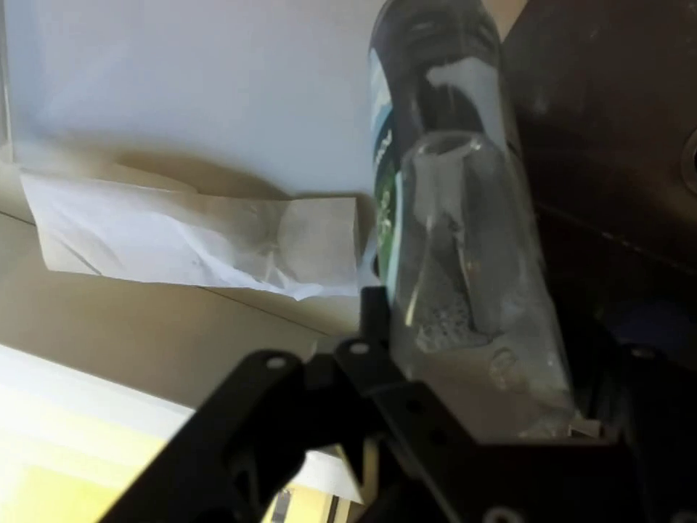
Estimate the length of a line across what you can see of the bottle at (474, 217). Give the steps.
True span ≈ 4.8 cm
Opposite edges: (376, 235), (532, 207)
Span in pixels = √((532 - 376)² + (235 - 207)²) = 158 px
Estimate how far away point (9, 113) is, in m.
0.352
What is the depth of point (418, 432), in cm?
8.9
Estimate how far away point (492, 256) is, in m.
0.151
